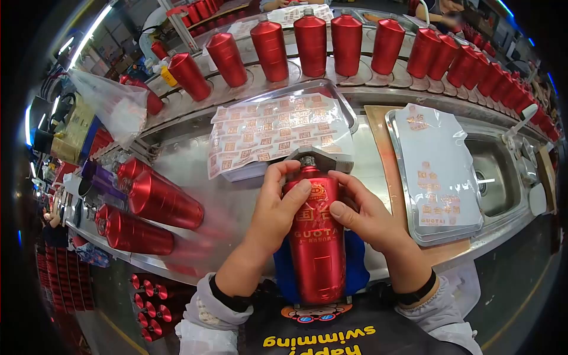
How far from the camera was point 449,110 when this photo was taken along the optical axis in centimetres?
40.2

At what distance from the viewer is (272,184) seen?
0.24 metres

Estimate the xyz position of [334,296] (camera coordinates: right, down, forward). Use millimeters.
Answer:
(58, 153, 217)

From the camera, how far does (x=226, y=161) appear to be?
0.35 metres

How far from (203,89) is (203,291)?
0.57 metres

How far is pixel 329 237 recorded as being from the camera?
223mm

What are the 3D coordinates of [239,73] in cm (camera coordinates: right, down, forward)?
(-16.6, -34.8, 46.4)

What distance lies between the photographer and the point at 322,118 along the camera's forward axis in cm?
37.9

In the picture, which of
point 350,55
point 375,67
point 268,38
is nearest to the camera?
point 268,38

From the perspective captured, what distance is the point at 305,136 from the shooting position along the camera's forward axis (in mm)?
354

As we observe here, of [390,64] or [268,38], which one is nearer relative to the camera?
[268,38]

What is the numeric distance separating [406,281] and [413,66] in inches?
24.42

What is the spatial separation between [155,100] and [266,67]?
495mm

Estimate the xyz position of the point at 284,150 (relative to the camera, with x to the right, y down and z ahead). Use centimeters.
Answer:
(-1.6, -6.7, 33.4)

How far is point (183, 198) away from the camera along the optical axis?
0.32 metres

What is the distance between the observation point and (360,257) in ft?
0.92

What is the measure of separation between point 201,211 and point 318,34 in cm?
51.8

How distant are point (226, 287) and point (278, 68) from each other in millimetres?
534

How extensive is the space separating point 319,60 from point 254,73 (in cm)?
22.5

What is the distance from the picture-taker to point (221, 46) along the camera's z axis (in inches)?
14.00

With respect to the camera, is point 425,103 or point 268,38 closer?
point 268,38

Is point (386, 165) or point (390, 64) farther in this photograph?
point (390, 64)

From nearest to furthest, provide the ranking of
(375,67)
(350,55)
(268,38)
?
(268,38)
(350,55)
(375,67)
